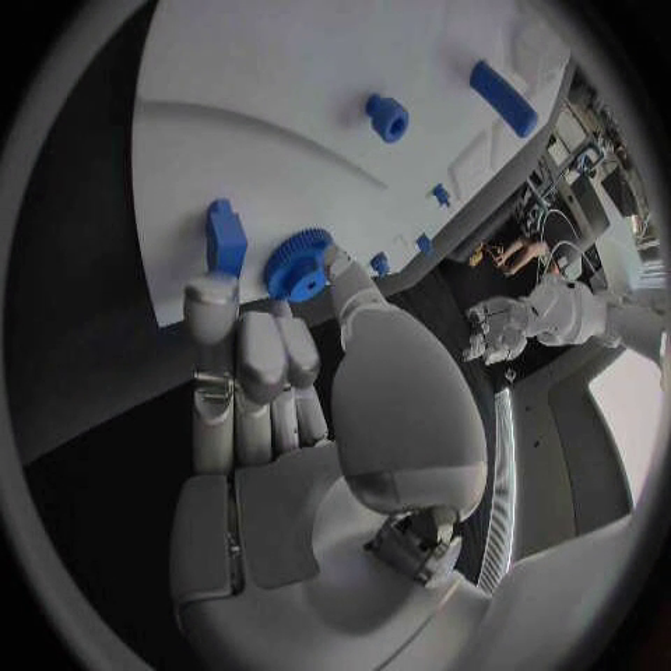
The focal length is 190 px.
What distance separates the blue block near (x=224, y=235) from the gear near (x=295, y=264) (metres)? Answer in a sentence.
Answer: Between the blue block near (x=224, y=235) and the gear near (x=295, y=264), the distance is 0.067 metres.
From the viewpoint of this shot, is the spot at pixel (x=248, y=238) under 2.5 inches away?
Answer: Nope
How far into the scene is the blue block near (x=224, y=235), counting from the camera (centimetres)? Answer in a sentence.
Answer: The blue block near (x=224, y=235) has a depth from the camera of 6.2 centimetres.
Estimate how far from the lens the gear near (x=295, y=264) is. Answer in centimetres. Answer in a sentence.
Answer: Measured from the camera, the gear near (x=295, y=264) is 12.6 centimetres away.
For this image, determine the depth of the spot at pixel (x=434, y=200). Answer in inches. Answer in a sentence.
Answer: The distance from the camera to the spot at pixel (x=434, y=200) is 7.0 inches.
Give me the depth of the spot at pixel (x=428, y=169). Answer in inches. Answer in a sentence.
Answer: In this image, the depth of the spot at pixel (x=428, y=169) is roughly 4.9 inches.
